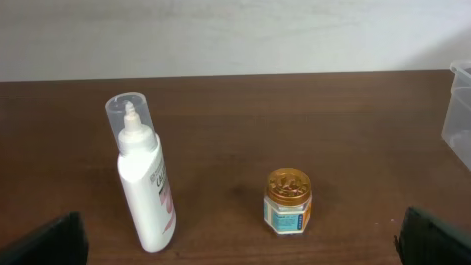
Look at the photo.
Would a coin placed midway between the jar and the bottle seen at (141, 165) be on the left of the bottle seen at (141, 165) in the photo?
no
If the bottle seen at (141, 165) were pulled directly toward the jar, would it move to the left or right in the image?
right
